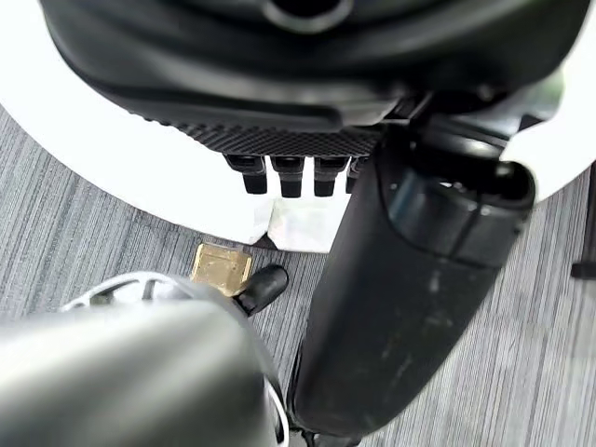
Ranking the surface at (252, 273) and the surface at (277, 148) by depth, the farther comes out as the surface at (252, 273).
The surface at (378, 375) lies at roughly 3.0in from the camera.
The surface at (398, 366) lies at roughly 2.8in from the camera.
In this image, the depth of the surface at (311, 137) is roughly 3.0in.
A straight line from the surface at (252, 273) to the surface at (378, 375) would be 23.2in long.
